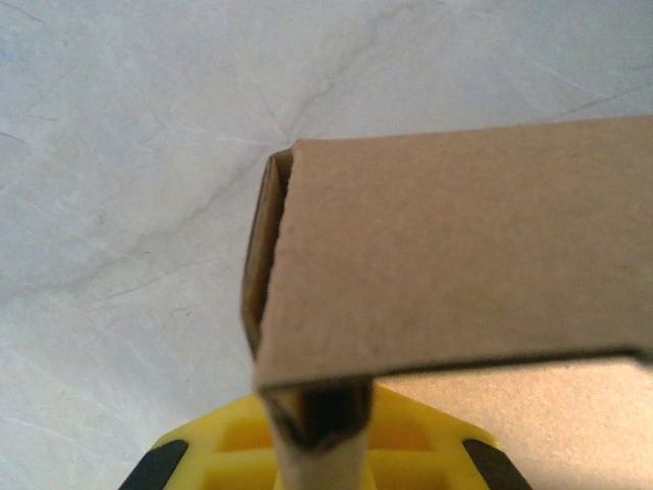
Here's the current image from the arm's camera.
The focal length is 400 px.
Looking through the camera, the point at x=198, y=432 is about 6.5 cm away.
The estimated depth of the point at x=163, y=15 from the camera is 16.5 cm.
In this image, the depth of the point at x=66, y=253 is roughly 16.6 cm.
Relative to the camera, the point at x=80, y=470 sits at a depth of 15.8 cm.
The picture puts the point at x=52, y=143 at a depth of 17.1 cm.
